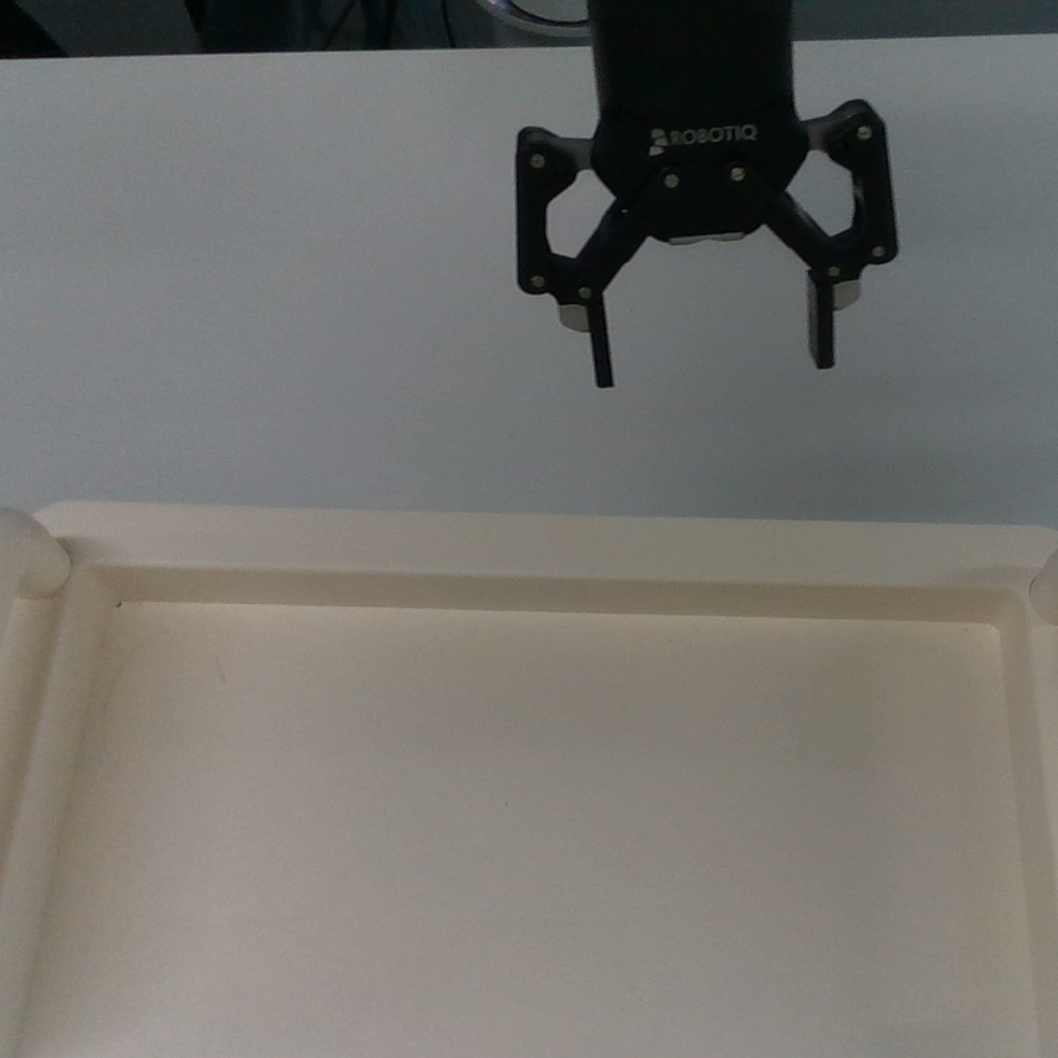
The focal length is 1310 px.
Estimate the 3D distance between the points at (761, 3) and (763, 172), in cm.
6.2
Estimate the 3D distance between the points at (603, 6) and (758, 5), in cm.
5.5
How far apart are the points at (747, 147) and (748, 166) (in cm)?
1.0
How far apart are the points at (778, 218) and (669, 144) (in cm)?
5.0
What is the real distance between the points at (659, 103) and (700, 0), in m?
0.037
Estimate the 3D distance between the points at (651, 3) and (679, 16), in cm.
1.1
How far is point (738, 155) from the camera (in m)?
0.490
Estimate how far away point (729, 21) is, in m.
0.449
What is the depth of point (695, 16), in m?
0.447
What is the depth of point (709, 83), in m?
0.457
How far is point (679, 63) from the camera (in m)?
0.455
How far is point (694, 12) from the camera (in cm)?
44.6
